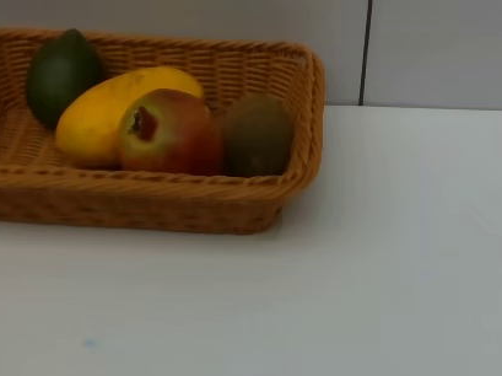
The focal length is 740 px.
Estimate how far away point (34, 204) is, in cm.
53.1
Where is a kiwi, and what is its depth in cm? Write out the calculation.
Position in the image: (257, 125)
Opposite edges: (223, 135), (292, 135)
Size in pixels = 292 − 223 = 69 px
Actual size ≈ 5.2 cm
Distance = focal length × actual size / size in pixels = 740 × 5.2 / 69 = 55.8 cm
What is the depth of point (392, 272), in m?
0.54
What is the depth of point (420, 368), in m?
0.48
